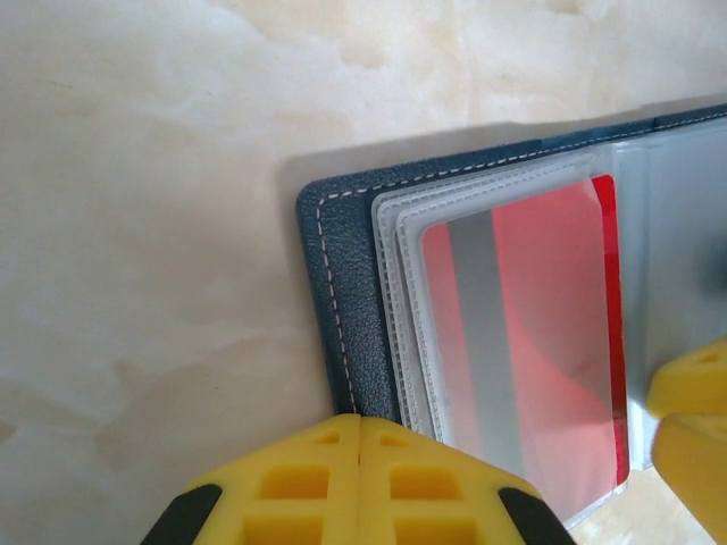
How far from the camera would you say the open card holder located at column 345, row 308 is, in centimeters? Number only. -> 8.7
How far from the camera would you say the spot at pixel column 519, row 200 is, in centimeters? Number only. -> 9.8
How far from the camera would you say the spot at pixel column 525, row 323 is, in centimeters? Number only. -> 10.2
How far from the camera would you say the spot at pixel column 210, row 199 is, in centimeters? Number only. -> 7.8
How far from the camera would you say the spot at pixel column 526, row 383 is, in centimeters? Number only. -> 10.4
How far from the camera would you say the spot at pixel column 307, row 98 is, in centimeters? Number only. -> 8.2
